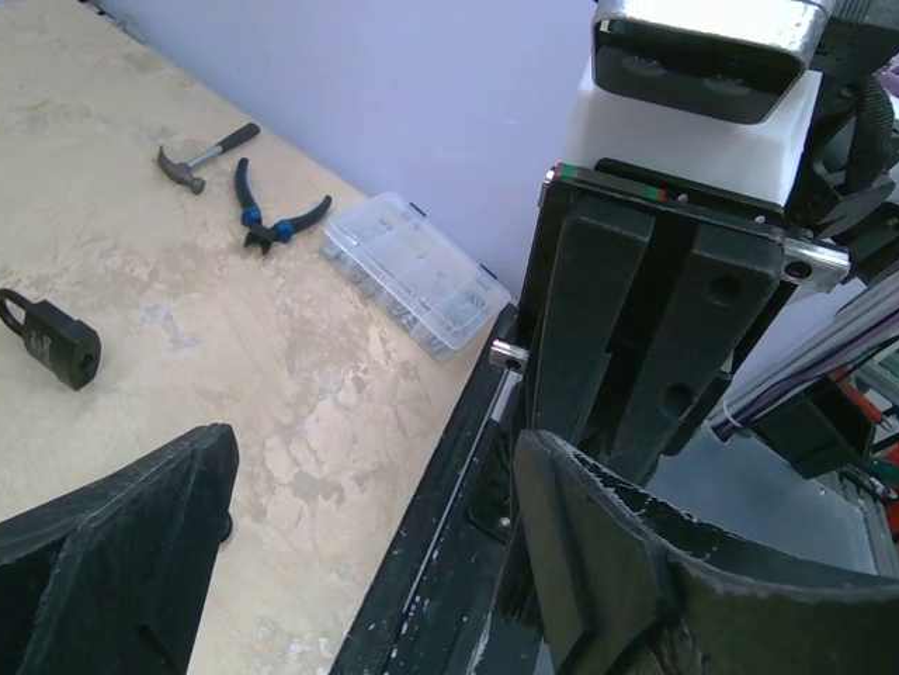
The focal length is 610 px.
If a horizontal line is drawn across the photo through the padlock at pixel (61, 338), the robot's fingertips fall below it.
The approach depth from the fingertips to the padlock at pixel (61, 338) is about 20.5 cm.
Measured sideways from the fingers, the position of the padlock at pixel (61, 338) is 23.6 cm left.
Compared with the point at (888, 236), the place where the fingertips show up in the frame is lower.
